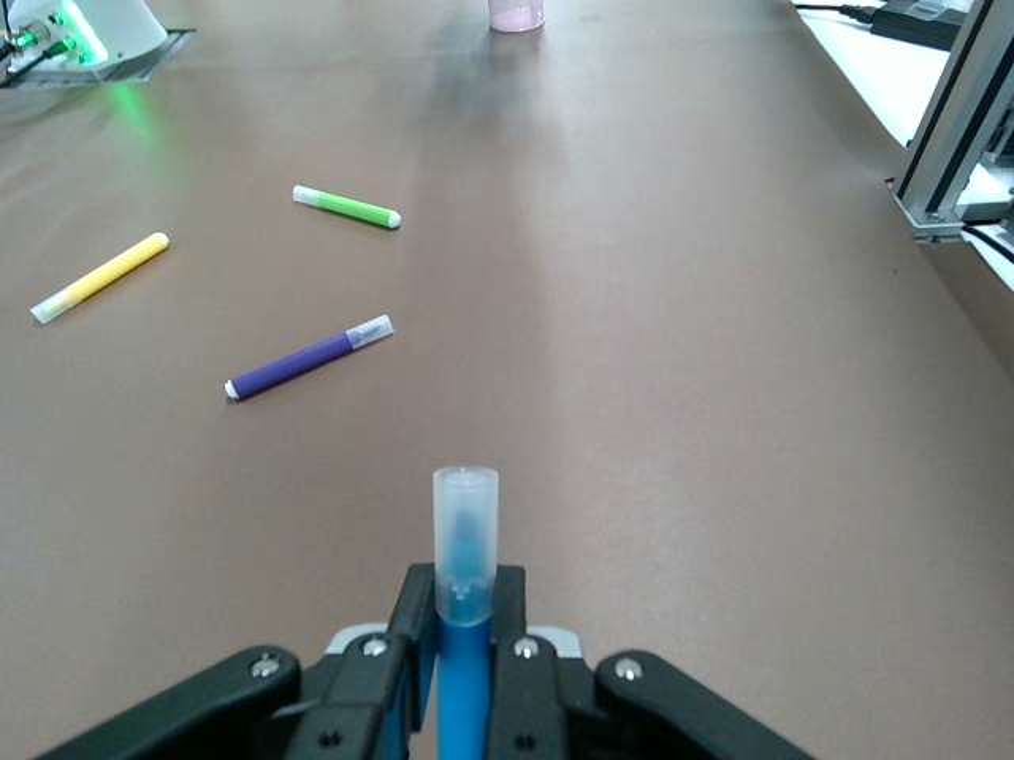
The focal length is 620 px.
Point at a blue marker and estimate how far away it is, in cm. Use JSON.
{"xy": [255, 380], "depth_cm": 45.5}
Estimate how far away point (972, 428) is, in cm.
38.7
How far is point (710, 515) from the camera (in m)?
0.36
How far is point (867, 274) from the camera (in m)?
0.49
